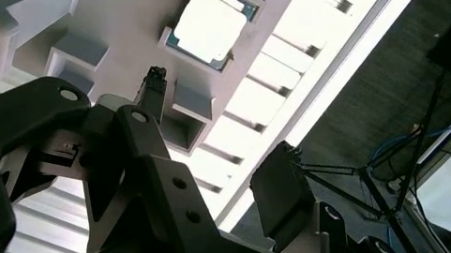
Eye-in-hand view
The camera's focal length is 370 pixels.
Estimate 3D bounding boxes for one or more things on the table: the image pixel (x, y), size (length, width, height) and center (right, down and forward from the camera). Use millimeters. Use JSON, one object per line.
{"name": "gray plastic block", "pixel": [187, 101], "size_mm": [33, 7, 45], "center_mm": [-26, -21, 299]}

